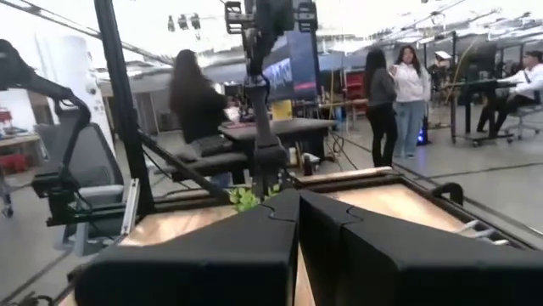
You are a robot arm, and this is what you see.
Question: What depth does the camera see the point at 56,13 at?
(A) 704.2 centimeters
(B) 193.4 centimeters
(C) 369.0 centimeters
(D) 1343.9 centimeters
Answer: (C)

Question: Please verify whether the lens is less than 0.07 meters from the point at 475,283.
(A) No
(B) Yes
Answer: (B)

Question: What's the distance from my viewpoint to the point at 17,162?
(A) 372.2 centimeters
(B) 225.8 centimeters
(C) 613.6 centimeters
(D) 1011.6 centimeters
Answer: (A)

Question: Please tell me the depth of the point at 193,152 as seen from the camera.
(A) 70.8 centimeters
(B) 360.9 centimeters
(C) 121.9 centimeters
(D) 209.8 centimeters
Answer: (C)

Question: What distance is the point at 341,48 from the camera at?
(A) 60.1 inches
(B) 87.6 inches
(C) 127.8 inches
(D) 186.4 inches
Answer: (D)

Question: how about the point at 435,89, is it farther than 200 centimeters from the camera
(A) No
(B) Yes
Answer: (B)

